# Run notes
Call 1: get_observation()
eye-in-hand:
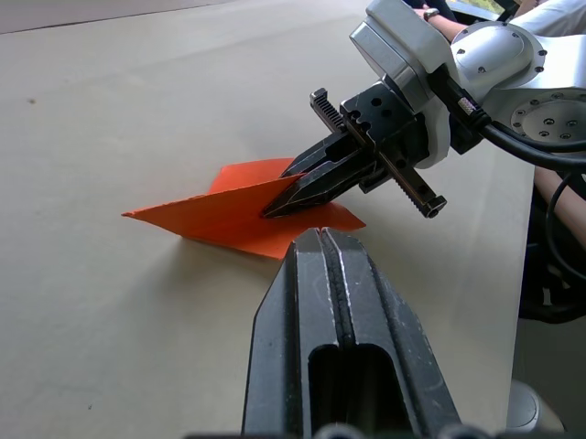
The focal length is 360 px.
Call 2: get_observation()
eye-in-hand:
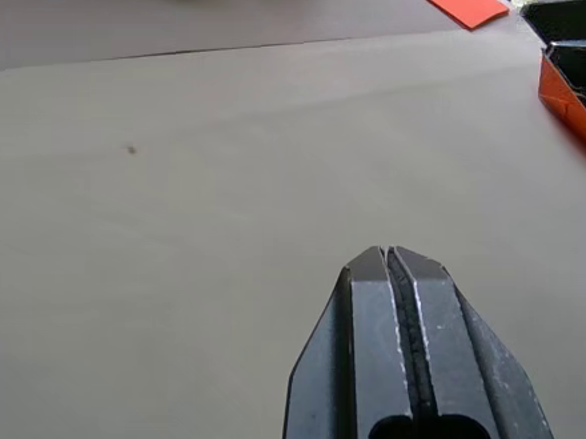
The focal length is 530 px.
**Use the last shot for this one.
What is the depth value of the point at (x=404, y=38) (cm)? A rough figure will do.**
50

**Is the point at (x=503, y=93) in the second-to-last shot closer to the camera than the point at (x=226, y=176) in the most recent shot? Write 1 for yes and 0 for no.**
1

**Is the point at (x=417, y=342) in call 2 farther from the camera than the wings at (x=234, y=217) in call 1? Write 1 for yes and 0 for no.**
0

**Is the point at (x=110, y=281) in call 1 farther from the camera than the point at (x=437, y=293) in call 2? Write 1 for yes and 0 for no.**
1

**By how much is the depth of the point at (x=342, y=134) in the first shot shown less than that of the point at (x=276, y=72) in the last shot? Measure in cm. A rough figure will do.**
14

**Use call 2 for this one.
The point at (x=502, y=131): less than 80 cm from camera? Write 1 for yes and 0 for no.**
1

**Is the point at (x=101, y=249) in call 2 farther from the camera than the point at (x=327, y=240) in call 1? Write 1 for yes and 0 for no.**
1

